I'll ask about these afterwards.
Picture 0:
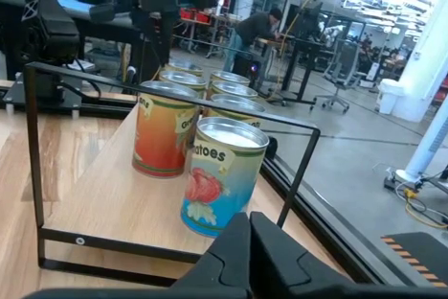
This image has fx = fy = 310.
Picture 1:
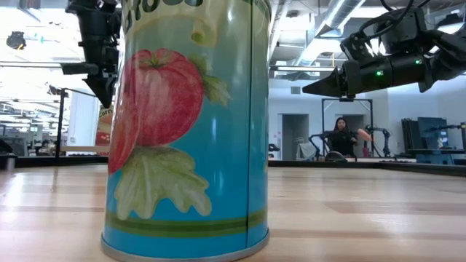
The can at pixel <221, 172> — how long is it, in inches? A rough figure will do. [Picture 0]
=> 5 inches
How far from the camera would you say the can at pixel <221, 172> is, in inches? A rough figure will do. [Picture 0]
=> 11 inches
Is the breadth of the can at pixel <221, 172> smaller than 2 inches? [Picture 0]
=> no
